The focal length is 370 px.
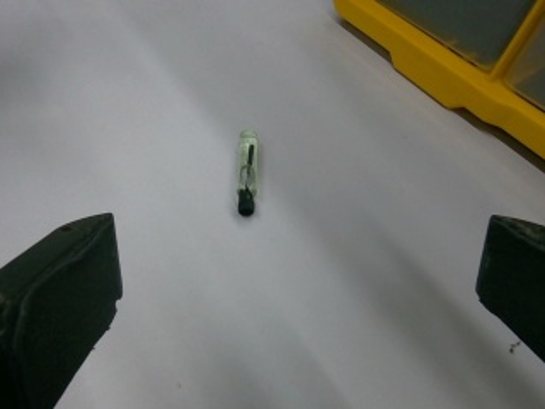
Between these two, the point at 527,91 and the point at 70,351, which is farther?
the point at 527,91

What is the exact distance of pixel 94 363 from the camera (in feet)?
0.451

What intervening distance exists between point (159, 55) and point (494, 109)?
21.5 cm

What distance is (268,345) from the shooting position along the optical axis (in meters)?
0.147

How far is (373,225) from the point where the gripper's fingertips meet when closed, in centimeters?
8.3

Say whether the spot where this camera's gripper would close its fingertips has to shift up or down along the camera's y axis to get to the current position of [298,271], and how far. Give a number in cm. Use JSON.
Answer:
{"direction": "down", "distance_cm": 2.4}

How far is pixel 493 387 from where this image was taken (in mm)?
143

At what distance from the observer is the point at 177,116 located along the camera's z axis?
219mm

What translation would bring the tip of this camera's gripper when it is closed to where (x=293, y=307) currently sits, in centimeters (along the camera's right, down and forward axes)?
(0.2, 3.7, 4.4)

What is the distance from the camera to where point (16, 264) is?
64mm

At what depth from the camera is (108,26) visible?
27.0 cm

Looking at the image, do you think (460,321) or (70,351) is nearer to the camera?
(70,351)

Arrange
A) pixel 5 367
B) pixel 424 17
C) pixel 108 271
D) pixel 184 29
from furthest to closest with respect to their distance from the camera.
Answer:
1. pixel 184 29
2. pixel 424 17
3. pixel 108 271
4. pixel 5 367

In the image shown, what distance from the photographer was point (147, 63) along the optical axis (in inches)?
9.73

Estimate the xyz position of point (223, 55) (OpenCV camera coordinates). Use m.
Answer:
(-0.034, -0.104, 0.258)

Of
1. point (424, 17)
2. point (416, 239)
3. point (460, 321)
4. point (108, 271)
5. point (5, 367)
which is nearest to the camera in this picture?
point (5, 367)

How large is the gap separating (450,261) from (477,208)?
0.039m

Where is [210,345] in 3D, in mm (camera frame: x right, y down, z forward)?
(-25, 55, 145)

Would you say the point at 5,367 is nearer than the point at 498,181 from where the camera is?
Yes

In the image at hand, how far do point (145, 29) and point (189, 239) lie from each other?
18.5 cm

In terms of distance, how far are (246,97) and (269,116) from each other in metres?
0.022

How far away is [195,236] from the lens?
0.568 feet

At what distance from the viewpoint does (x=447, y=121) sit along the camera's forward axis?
0.763 ft

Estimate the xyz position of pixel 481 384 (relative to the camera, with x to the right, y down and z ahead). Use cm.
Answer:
(8.1, 7.0, 14.4)

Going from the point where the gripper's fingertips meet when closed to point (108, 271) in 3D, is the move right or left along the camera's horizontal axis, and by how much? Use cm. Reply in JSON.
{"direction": "left", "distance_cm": 4.3}

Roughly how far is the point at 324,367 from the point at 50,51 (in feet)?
0.855
